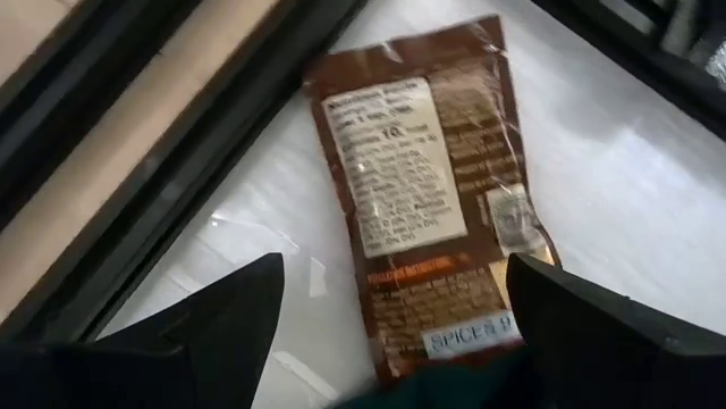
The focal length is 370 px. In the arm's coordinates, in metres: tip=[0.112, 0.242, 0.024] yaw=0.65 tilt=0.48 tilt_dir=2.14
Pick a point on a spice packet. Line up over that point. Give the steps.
Spice packet: at (425, 205)
Where the gripper would land: (391, 269)
Error right in the image ~ 0.013 m
Error up in the image ~ 0.024 m
Image right, in the arm's axes = (cos(yaw), sin(yaw)) = (cos(0.65), sin(0.65)) = (0.796, 0.605)
Image up, in the arm's axes = (-sin(yaw), cos(yaw)) = (-0.605, 0.796)
Move = error right * image right + error up * image up = 0.013 * (0.796, 0.605) + 0.024 * (-0.605, 0.796) = (-0.004, 0.027) m
Goal = tip + move = (0.112, 0.242) + (-0.004, 0.027) = (0.108, 0.269) m
Distance to move = sqrt((-0.004)**2 + 0.027**2) = 0.027 m
Already lined up (within 0.02 m)? 0.027 >= 0.02, so no
